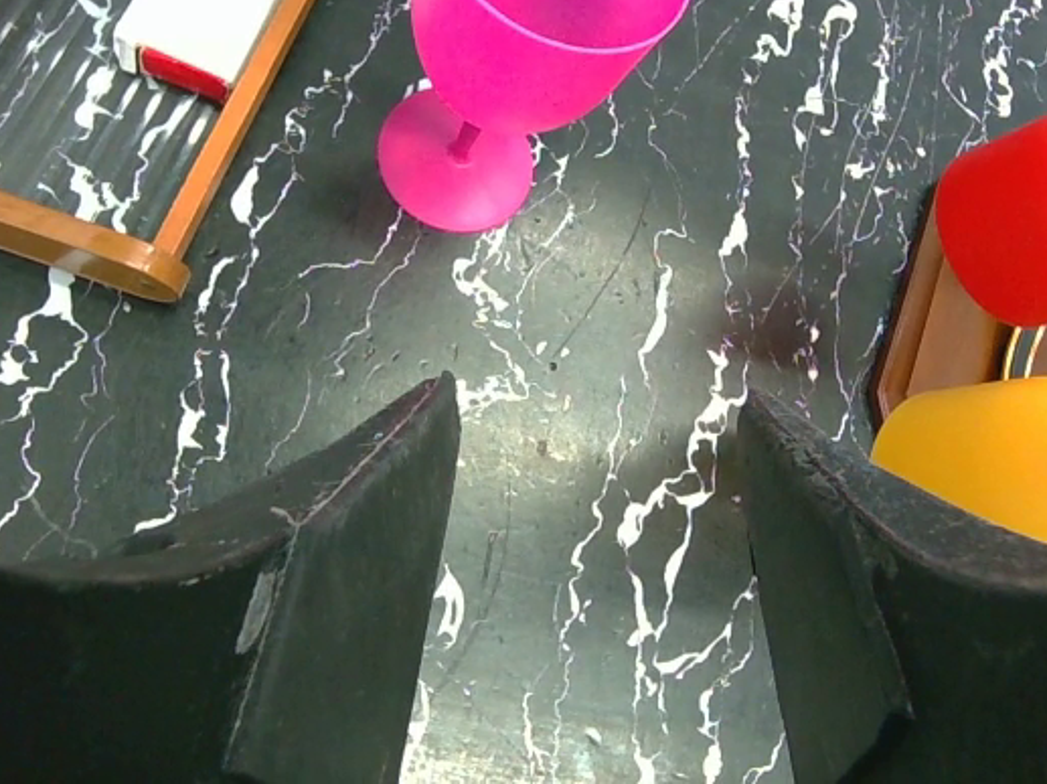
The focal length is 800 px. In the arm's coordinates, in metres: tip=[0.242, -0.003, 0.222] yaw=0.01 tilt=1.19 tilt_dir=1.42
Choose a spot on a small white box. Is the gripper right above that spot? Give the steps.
Small white box: pixel (187, 33)
Where the gripper would land: (412, 476)
Error right in the image ~ -0.110 m
Error up in the image ~ 0.174 m
Image right, in the arm's axes = (cos(yaw), sin(yaw)) = (cos(0.01), sin(0.01)) = (1.000, 0.010)
Image up, in the arm's axes = (-sin(yaw), cos(yaw)) = (-0.010, 1.000)
Move = error right * image right + error up * image up = -0.110 * (1.000, 0.010) + 0.174 * (-0.010, 1.000) = (-0.112, 0.173) m
New position = tip + move = (0.242, -0.003) + (-0.112, 0.173) = (0.130, 0.170) m
Distance to move = sqrt((-0.112)**2 + 0.173**2) = 0.206 m
Lined up (within 0.02 m)? 0.206 >= 0.02, so no
